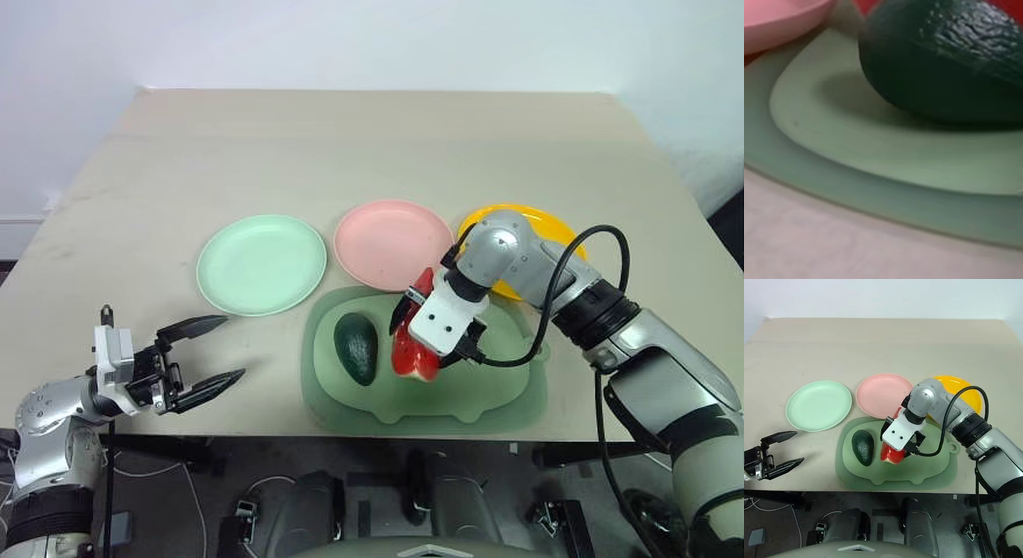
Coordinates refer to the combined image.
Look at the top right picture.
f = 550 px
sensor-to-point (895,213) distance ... 187 mm.
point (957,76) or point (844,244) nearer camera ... Point (844,244).
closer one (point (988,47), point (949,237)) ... Point (949,237).
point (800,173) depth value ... 202 mm.
